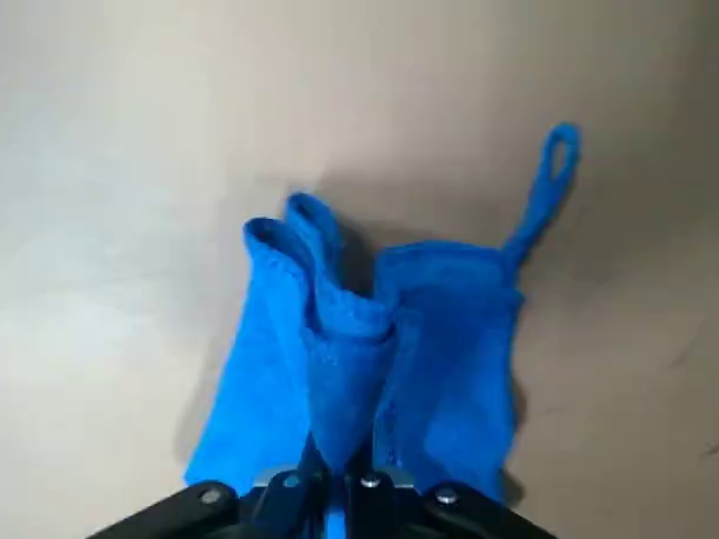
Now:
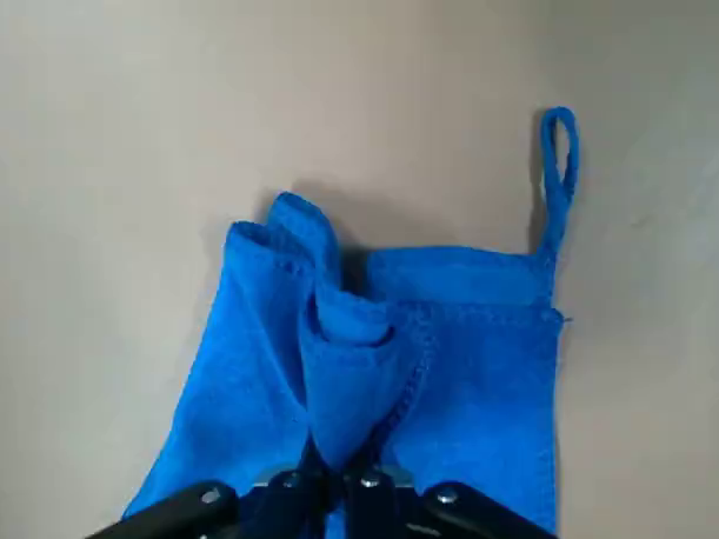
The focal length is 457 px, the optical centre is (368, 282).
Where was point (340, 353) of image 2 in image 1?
moved
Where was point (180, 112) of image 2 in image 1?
out of view
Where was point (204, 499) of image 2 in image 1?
on the gripper
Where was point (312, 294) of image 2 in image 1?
moved
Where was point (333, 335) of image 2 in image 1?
moved
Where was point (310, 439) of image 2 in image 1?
on the gripper
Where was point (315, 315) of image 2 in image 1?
moved
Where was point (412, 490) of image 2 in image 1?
on the gripper
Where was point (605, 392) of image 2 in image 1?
out of view
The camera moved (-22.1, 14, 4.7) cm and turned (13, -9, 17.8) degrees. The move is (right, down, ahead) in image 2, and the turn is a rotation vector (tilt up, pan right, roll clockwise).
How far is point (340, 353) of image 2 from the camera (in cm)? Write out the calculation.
Match in image 1: it moved, so can't triangulate
Estimated depth ≈ 12.4 cm
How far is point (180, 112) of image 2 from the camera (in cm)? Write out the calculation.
Match in image 1: out of view, so can't triangulate
Estimated depth ≈ 14.9 cm
